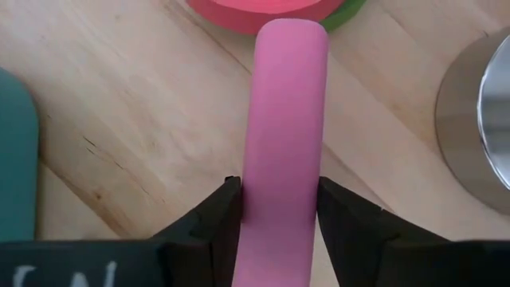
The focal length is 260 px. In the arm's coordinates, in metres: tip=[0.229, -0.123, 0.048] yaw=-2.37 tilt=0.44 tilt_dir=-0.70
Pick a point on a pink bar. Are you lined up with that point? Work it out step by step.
Pink bar: at (285, 119)
Going straight down, the gripper lands at: (281, 191)
Gap right in the picture: about 0.001 m
Gap up in the picture: about 0.028 m
Picture right, in the arm's axes = (cos(yaw), sin(yaw)) = (cos(-2.37), sin(-2.37)) = (-0.717, -0.697)
Picture up, in the arm's axes = (-sin(yaw), cos(yaw)) = (0.697, -0.717)
Move = gap right * picture right + gap up * picture up = 0.001 * (-0.717, -0.697) + 0.028 * (0.697, -0.717) = (0.019, -0.021) m
Goal = tip + move = (0.229, -0.123) + (0.019, -0.021) = (0.248, -0.144) m
Distance to move = sqrt(0.019^2 + (-0.021)^2) = 0.028 m
Lined up (within 0.02 m)? 0.028 >= 0.02, so no
